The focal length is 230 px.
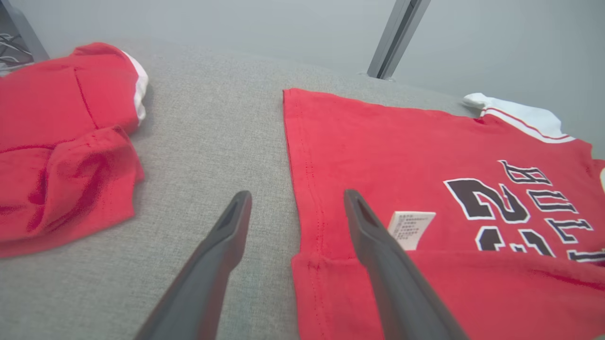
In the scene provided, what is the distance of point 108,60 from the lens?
0.210m

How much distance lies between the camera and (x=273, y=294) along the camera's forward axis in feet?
0.452

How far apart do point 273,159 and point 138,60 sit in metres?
0.221

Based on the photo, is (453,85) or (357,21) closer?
(357,21)

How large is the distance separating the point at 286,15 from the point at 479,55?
48.7cm

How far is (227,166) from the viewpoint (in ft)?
0.611

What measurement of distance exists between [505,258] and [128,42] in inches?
18.18

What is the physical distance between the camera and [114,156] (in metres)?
0.143

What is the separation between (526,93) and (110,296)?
3.047 feet

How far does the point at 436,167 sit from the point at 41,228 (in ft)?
0.947

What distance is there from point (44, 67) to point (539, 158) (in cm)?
50.9

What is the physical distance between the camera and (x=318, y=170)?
19.4 centimetres

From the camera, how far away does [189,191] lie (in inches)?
6.61

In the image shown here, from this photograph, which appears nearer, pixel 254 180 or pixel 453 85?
pixel 254 180

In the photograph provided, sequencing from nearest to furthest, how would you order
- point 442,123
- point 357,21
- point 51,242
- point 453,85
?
point 51,242 → point 442,123 → point 357,21 → point 453,85

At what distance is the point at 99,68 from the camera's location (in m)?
0.191

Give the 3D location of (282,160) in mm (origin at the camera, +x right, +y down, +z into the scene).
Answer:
(-17, -4, 199)

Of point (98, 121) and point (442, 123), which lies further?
point (442, 123)

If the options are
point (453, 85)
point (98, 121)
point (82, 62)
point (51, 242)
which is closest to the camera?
point (51, 242)

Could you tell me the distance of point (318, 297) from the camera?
0.434 ft

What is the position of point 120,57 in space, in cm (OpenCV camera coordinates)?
(-17.6, -10.5, 21.9)

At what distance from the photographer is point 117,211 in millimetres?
144

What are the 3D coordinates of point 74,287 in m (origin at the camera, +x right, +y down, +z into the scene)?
(-0.126, 0.068, 0.123)
